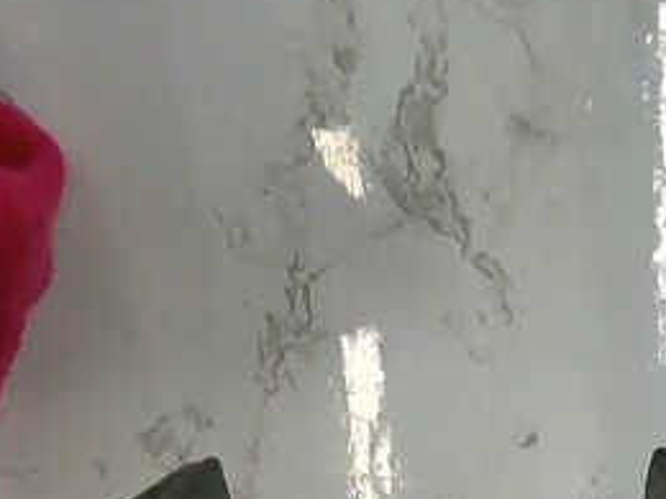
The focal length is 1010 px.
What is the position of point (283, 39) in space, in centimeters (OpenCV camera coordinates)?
(-0.7, -3.2, 16.3)

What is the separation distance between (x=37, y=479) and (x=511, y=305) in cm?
8.9

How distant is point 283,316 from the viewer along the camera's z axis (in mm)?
175

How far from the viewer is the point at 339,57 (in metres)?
0.166

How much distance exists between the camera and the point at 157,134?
0.162 meters

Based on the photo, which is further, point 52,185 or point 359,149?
point 359,149

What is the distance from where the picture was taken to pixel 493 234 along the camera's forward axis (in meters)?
0.181

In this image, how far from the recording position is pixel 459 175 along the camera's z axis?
17.7cm

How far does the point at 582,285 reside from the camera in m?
0.190

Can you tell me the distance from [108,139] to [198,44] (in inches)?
0.78

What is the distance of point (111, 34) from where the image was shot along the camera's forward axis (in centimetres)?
15.6

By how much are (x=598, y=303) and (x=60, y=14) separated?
107mm

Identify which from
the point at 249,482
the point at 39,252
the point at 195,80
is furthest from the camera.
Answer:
the point at 249,482

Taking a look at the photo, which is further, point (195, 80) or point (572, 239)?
point (572, 239)

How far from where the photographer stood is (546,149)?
180mm

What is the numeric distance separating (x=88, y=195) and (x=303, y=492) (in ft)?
0.218

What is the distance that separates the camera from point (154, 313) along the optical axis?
0.555 ft

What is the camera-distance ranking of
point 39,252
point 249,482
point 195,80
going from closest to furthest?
point 39,252
point 195,80
point 249,482

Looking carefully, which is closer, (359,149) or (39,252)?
(39,252)

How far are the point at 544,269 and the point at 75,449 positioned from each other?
89mm

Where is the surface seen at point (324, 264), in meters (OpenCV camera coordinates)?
(-0.001, 0.003, 0.175)

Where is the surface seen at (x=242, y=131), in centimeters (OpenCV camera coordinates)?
(-1.4, -1.8, 16.5)
